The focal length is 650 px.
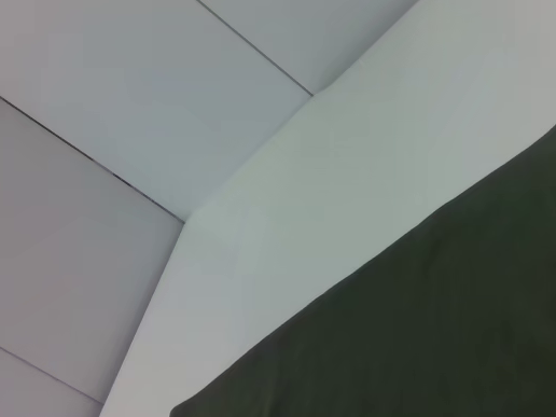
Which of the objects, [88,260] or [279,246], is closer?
[279,246]

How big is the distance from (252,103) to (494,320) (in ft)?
2.35

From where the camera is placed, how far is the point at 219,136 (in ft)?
3.56

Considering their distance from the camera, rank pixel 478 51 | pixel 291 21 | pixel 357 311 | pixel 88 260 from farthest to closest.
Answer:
1. pixel 88 260
2. pixel 291 21
3. pixel 478 51
4. pixel 357 311

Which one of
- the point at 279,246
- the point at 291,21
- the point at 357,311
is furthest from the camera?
the point at 291,21

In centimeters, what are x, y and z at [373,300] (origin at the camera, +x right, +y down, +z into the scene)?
(7.3, 7.0, 49.9)

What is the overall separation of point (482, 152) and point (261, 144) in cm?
62.0

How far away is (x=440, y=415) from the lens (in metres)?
0.36

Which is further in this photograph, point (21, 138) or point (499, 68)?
point (21, 138)

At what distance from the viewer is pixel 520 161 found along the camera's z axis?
17.58 inches

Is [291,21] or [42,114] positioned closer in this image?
[291,21]

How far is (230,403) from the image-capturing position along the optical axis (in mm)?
598

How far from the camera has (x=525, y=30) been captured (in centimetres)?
56.1

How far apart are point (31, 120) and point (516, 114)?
34.45 inches

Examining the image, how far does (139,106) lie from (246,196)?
0.24 m

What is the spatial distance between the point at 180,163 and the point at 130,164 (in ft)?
0.30

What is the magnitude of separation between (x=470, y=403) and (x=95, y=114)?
34.88 inches

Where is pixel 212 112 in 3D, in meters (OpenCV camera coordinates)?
(-0.105, -0.155, 1.055)

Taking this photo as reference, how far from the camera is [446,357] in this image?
0.39m

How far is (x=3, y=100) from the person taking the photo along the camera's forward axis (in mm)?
1107

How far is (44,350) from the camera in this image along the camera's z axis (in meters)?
0.96

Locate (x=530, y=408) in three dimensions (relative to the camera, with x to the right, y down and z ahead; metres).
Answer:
(0.121, 0.096, 0.314)

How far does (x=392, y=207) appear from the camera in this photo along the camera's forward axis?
567 mm
